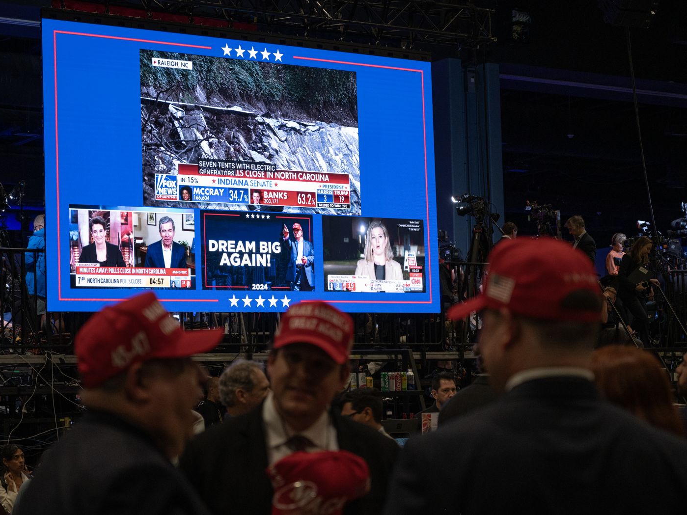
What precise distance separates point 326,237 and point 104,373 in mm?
7497

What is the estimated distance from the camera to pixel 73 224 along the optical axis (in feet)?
26.5

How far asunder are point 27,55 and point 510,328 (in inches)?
570

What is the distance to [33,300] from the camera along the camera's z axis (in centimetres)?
883

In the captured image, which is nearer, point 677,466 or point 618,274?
point 677,466

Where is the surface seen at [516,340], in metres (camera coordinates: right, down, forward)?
(0.29, 0.14, 1.58)

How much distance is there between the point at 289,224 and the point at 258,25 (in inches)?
224

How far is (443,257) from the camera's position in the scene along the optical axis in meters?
11.1

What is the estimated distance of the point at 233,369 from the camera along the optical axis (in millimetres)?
4800

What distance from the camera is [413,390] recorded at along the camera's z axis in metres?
9.02

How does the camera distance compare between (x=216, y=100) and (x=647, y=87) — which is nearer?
(x=216, y=100)

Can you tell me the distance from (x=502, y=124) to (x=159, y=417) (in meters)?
16.4

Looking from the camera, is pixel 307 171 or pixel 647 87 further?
pixel 647 87

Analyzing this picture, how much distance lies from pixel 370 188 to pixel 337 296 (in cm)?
114

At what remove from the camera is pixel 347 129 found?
30.4 feet

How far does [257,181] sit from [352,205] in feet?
3.23

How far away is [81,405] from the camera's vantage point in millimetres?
8647

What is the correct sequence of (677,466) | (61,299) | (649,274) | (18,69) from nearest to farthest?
(677,466)
(61,299)
(649,274)
(18,69)

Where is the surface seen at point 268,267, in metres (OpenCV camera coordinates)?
(-0.70, 0.09, 8.83)

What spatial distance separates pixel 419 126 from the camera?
955 centimetres

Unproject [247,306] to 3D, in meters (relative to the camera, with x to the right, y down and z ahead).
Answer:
(-0.89, 0.45, 8.67)

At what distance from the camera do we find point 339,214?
9.09m

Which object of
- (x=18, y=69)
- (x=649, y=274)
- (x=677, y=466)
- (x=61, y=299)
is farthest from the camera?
(x=18, y=69)
